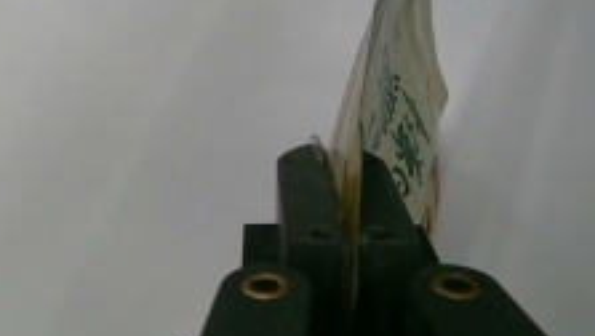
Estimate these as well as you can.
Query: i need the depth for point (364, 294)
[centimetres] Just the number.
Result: 8.3
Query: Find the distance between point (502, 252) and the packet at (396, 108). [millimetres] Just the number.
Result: 123
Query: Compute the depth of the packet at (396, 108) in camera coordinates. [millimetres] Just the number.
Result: 152
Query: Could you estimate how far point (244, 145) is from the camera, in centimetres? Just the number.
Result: 28.5
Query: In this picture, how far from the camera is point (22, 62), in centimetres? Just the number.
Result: 32.6
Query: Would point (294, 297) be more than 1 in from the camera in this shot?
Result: yes
